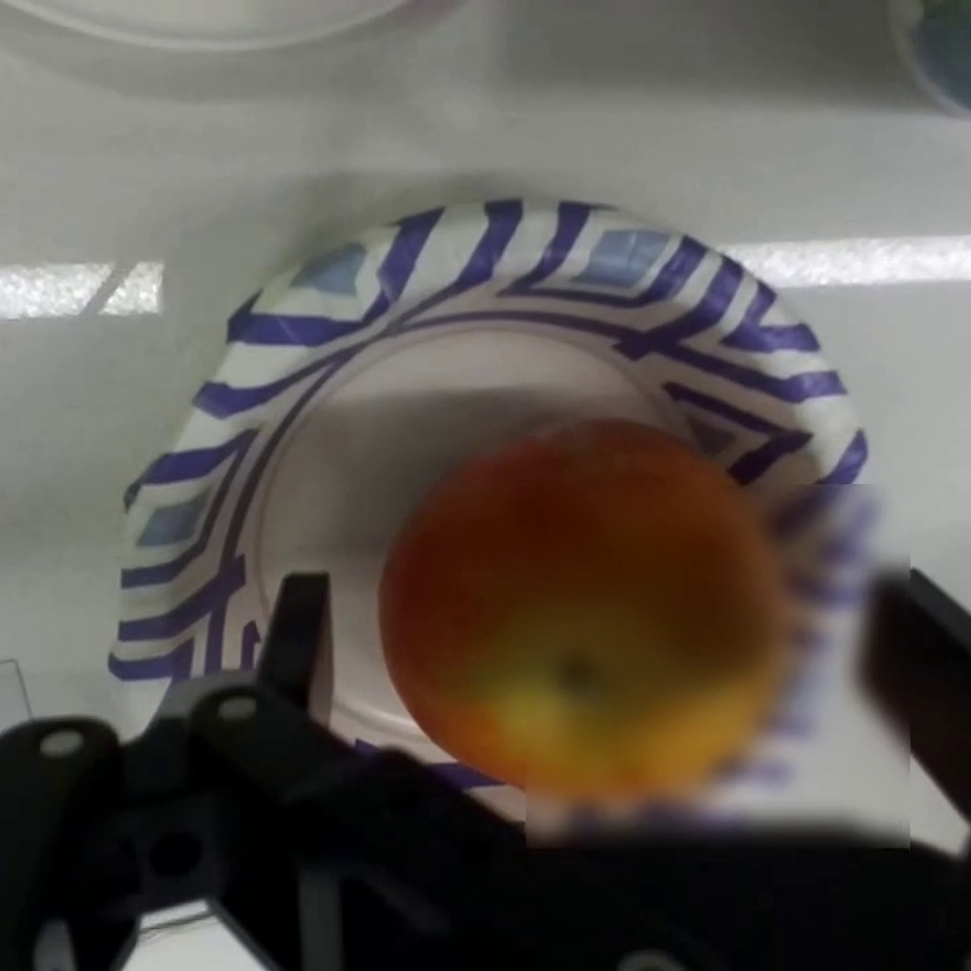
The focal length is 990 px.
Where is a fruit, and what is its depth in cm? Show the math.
Location: (577, 598)
Edge pixels: (384, 642), (779, 584)
Size in pixels = sqrt((779 - 384)^2 + (642 - 584)^2) = 399 px
True size: about 7.0 cm
Depth = focal length * true size / size in pixels = 990 * 7.0 / 399 = 17.4 cm
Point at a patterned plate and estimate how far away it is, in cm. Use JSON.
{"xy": [506, 314], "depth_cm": 19.0}
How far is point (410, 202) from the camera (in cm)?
19.2
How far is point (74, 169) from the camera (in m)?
0.179
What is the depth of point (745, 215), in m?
0.204
